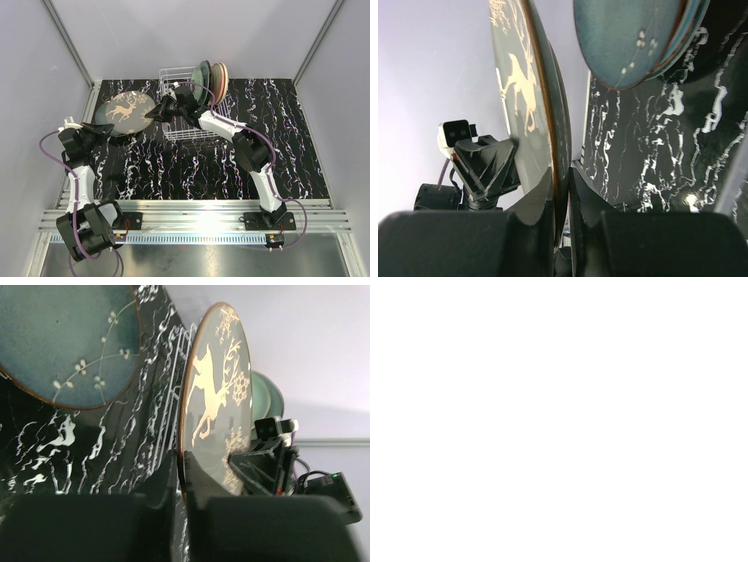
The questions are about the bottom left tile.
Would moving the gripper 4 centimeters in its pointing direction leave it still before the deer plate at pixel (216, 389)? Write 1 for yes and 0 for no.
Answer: 1
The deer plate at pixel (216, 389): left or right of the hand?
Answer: Right
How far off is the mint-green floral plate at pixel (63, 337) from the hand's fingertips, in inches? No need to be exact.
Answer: 8 inches
